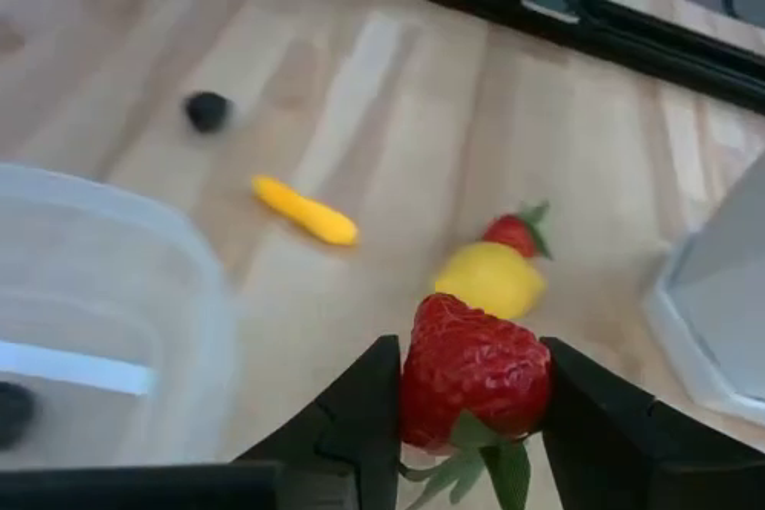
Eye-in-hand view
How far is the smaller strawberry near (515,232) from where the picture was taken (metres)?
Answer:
0.269 metres
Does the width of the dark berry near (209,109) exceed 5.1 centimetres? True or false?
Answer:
False
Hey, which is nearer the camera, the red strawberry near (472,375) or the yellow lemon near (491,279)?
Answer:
The red strawberry
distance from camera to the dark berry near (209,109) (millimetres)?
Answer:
284 millimetres
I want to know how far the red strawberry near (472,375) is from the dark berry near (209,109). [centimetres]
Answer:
26.2 centimetres
